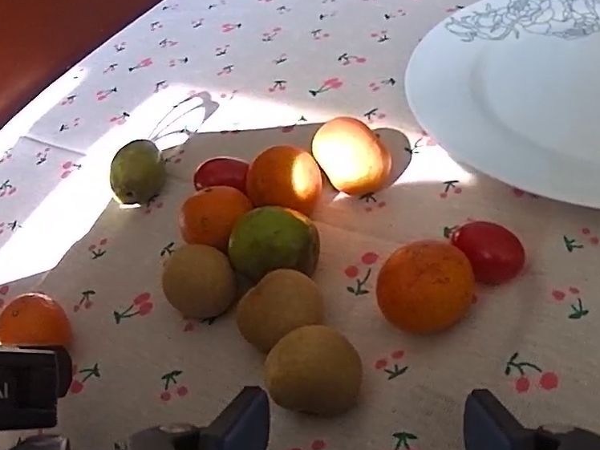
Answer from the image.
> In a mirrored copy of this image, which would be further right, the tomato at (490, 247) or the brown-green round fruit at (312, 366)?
The brown-green round fruit
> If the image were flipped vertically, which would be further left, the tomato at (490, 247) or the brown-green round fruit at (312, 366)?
The brown-green round fruit
